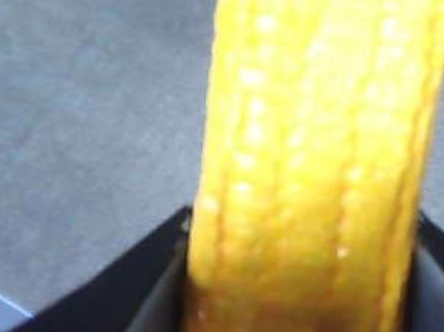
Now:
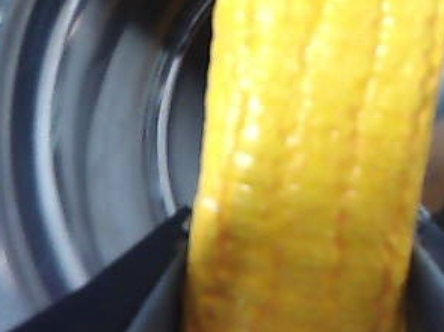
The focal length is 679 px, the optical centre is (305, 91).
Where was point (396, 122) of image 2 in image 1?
moved
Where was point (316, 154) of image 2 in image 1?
moved
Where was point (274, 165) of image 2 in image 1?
moved
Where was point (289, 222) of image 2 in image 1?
moved
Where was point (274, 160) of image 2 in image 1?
moved
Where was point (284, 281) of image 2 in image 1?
moved
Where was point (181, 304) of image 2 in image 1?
on the gripper
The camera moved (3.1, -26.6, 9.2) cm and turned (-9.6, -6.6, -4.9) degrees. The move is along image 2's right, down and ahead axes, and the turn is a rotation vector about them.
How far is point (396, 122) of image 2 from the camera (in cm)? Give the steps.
In image 1: it moved, so can't triangulate
Depth ≈ 9.8 cm
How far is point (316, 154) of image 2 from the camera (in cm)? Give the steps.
In image 1: it moved, so can't triangulate
Depth ≈ 9.8 cm
